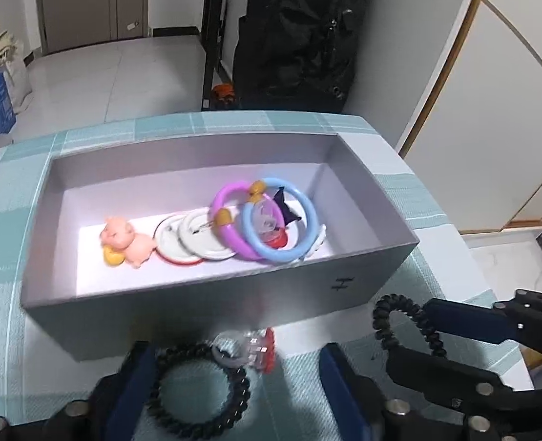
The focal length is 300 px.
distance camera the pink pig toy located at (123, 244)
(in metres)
0.16 m

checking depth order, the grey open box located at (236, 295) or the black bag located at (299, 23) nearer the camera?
the grey open box

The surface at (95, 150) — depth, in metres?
0.14 m

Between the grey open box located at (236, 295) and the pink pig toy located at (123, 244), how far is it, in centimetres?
8 cm

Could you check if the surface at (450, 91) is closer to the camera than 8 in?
no

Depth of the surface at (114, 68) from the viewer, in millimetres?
1384 mm

